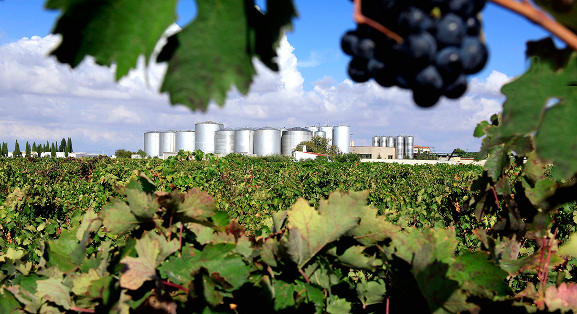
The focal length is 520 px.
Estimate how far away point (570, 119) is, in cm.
60.9
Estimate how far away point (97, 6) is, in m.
0.609
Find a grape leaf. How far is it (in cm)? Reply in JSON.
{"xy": [322, 223], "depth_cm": 64.6}
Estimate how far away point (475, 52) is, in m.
0.611
